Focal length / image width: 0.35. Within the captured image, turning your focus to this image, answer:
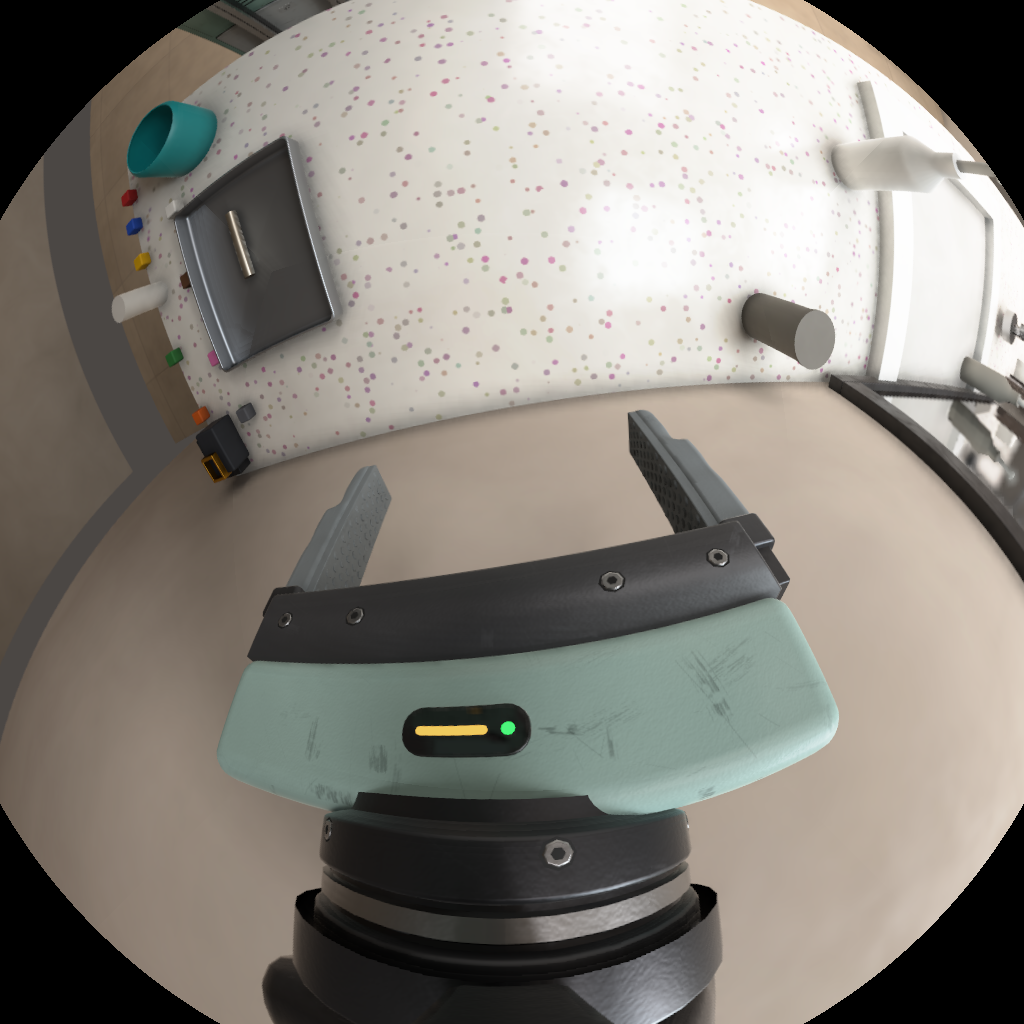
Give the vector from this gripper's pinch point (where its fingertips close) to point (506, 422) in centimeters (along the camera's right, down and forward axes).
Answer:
(-0.2, -8.2, 26.0)

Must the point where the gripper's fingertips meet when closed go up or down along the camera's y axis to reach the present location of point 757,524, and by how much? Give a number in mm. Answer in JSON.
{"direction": "down", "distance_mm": 27}

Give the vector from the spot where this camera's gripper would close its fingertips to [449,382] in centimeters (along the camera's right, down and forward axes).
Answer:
(-7.4, -13.8, 26.9)

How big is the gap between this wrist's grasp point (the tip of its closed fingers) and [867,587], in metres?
0.263

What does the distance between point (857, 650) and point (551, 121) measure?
0.531 metres

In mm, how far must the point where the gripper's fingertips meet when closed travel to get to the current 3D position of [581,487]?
155

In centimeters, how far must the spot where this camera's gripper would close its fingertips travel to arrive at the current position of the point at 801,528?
23.6

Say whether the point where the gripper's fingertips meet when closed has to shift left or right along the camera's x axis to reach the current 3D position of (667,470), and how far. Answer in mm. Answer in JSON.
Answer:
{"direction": "right", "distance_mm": 54}

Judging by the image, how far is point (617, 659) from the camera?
0.047m

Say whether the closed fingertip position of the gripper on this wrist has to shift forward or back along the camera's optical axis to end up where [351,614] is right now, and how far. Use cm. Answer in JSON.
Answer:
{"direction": "back", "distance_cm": 8.5}

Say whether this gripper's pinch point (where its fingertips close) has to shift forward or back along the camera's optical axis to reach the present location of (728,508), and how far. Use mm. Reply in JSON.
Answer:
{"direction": "back", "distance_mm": 68}

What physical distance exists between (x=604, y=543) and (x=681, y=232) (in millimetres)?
375

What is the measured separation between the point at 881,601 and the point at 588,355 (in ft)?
1.293

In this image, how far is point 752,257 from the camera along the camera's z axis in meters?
0.295

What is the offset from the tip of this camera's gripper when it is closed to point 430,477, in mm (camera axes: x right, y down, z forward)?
(-77, -10, 197)

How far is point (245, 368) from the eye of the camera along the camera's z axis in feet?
1.235

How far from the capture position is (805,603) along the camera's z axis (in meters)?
0.165

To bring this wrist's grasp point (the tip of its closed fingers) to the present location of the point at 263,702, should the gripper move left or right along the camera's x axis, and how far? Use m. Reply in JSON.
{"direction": "left", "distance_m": 0.043}

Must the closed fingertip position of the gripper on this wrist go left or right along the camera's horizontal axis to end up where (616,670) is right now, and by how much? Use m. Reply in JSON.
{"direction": "right", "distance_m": 0.020}

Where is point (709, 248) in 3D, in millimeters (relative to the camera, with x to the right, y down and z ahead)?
(238, -317, 298)
